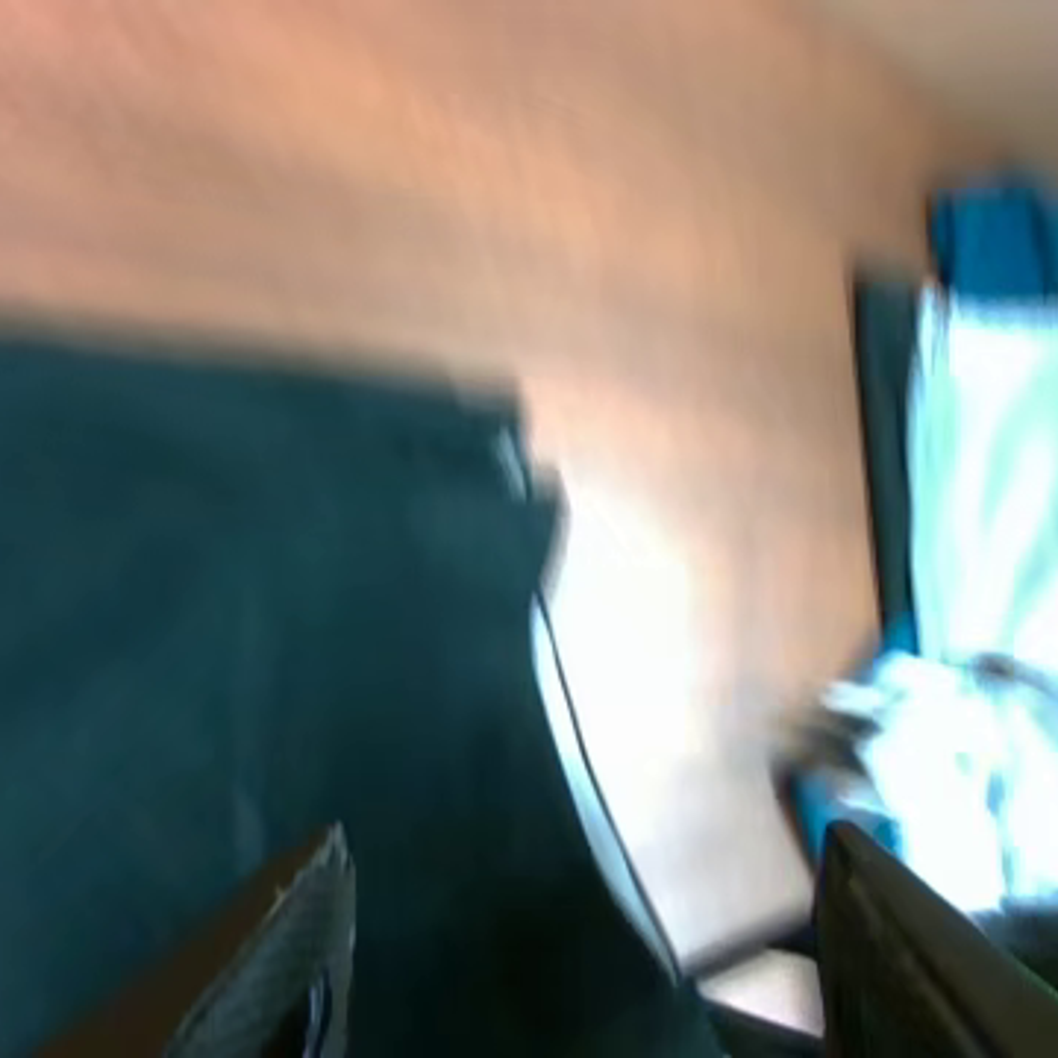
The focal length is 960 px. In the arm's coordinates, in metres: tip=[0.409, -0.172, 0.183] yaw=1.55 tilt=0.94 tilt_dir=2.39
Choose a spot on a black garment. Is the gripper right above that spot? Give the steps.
Black garment: at (92, 603)
Going straight down, the gripper lands at: (63, 768)
Gap right in the image ≈ 0.002 m
Gap up in the image ≈ 0.041 m
Image right, in the arm's axes = (cos(yaw), sin(yaw)) = (cos(1.55), sin(1.55)) = (0.021, 1.000)
Image up, in the arm's axes = (-sin(yaw), cos(yaw)) = (-1.000, 0.021)
Move = gap right × image right + gap up × image up = 0.002 × (0.021, 1.000) + 0.041 × (-1.000, 0.021) = (-0.041, 0.003) m
Target = tip + move = (0.409, -0.172) + (-0.041, 0.003) = (0.368, -0.169) m
Distance to move = √((-0.041)² + 0.003²) = 0.041 m
Lined up (within 0.02 m)? 0.041 ≥ 0.02, so no
